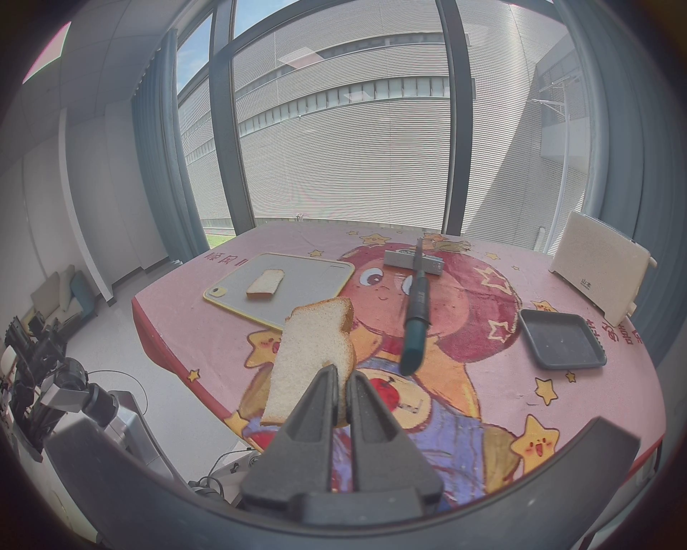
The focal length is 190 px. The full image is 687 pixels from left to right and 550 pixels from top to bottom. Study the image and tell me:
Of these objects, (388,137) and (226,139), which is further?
(226,139)

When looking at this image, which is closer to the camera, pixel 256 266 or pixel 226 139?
pixel 256 266

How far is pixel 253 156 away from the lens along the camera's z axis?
111.2 cm

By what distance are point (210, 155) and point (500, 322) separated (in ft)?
6.69

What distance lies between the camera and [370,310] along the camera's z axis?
269mm

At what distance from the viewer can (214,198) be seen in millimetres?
1493

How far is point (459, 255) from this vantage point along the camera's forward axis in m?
0.41

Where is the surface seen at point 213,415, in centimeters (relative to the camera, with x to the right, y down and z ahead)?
(-13.3, 14.6, 14.2)

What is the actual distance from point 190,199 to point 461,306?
2.07 m

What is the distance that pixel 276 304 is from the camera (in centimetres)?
28.5

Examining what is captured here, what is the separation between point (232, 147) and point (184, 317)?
1.40 metres

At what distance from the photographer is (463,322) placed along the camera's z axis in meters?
0.23

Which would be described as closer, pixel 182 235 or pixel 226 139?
pixel 226 139

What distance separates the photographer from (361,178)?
89.1cm

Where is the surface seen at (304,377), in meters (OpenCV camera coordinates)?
(-0.019, 0.052, 0.087)

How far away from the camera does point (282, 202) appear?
120.4cm

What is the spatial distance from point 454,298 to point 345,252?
25.8 centimetres
